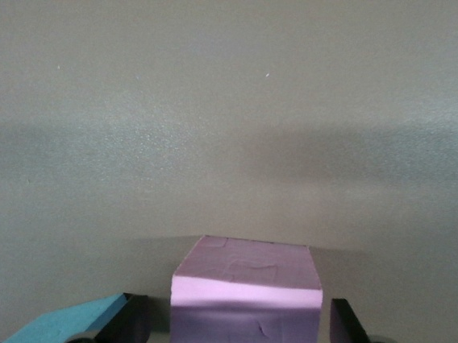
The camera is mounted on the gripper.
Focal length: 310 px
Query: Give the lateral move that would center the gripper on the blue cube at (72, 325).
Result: left by 0.091 meters
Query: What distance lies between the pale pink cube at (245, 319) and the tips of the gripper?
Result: 0.034 meters
